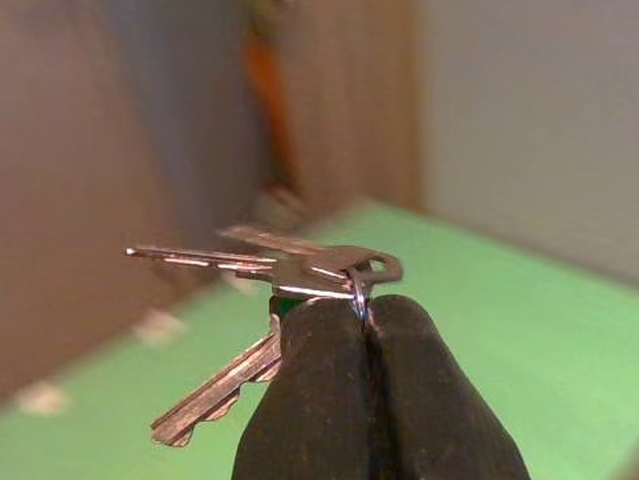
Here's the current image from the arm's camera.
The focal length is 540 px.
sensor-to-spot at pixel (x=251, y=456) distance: 6.2 cm
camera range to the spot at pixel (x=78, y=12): 93.8 cm
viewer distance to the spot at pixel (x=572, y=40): 46.7 cm
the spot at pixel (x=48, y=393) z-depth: 51.2 cm
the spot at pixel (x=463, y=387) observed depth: 6.8 cm
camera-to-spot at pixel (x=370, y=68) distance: 84.0 cm
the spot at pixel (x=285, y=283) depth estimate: 11.0 cm
